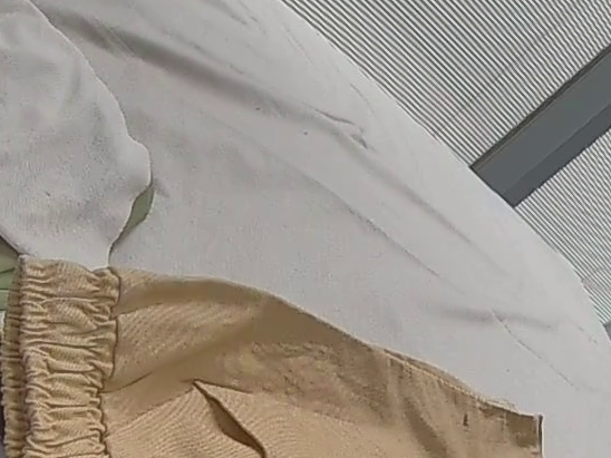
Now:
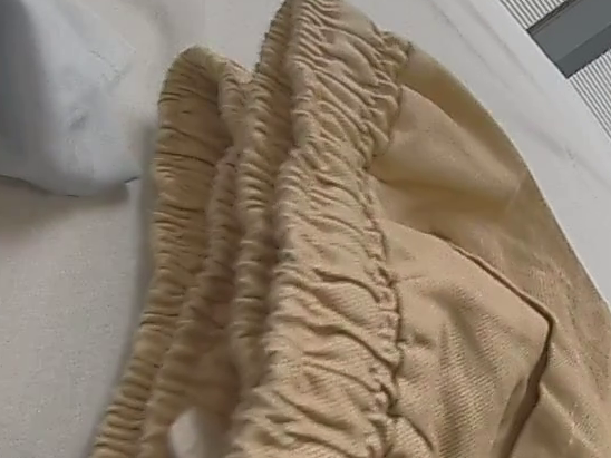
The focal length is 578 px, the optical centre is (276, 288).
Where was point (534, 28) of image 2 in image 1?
[495, 145]
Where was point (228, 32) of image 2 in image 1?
hidden
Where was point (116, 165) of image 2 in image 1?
out of view
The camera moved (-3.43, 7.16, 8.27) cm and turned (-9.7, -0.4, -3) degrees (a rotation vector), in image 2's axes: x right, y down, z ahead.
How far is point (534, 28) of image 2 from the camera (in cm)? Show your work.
Same point in image 1: (495, 145)
Lens distortion: too large to triangulate
Estimated depth ≈ 130.0 cm
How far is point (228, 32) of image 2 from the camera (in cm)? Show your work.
Same point in image 1: hidden, so can't triangulate
Estimated depth ≈ 20.1 cm
